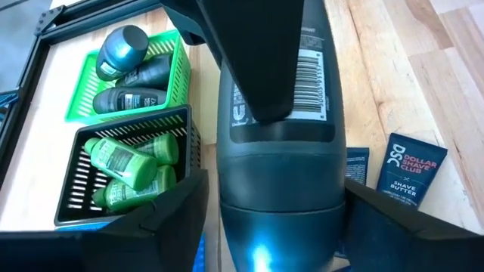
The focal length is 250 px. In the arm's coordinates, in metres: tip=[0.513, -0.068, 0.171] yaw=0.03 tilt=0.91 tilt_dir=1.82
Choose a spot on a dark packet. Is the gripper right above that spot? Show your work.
Dark packet: pixel (407, 165)
Where the gripper would land: (266, 181)
Error right in the image ~ 0.102 m
Error up in the image ~ 0.047 m
Image right, in the arm's axes = (cos(yaw), sin(yaw)) = (cos(0.03), sin(0.03)) = (1.000, 0.030)
Image up, in the arm's axes = (-sin(yaw), cos(yaw)) = (-0.030, 1.000)
Move = error right * image right + error up * image up = 0.102 * (1.000, 0.030) + 0.047 * (-0.030, 1.000) = (0.101, 0.050) m
Target = tip + move = (0.513, -0.068) + (0.101, 0.050) = (0.614, -0.018) m
Distance to move = sqrt(0.101**2 + 0.050**2) = 0.113 m
Lined up (within 0.02 m)? 0.113 >= 0.02, so no
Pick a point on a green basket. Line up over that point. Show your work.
Green basket: pixel (75, 106)
Where the gripper would land: (266, 181)
Error right in the image ~ -0.258 m
Error up in the image ~ 0.156 m
Image right, in the arm's axes = (cos(yaw), sin(yaw)) = (cos(0.03), sin(0.03)) = (1.000, 0.030)
Image up, in the arm's axes = (-sin(yaw), cos(yaw)) = (-0.030, 1.000)
Move = error right * image right + error up * image up = -0.258 * (1.000, 0.030) + 0.156 * (-0.030, 1.000) = (-0.263, 0.148) m
Target = tip + move = (0.513, -0.068) + (-0.263, 0.148) = (0.250, 0.080) m
Distance to move = sqrt((-0.263)**2 + 0.148**2) = 0.302 m
Lined up to begin with (within 0.02 m)? 0.302 >= 0.02, so no
